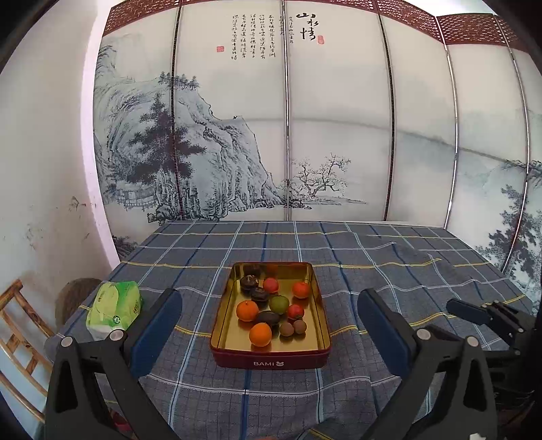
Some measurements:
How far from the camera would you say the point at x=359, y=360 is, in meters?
The point at x=359, y=360 sits about 0.262 m away.
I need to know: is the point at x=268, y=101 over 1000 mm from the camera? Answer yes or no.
No
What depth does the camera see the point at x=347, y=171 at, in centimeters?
It's roughly 87.3 cm from the lens.
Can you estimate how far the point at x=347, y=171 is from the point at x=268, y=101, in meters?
0.465 m or so.
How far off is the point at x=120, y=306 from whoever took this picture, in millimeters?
Roughly 295 mm.
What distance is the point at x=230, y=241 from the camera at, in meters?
It's roughly 0.679 m from the lens.
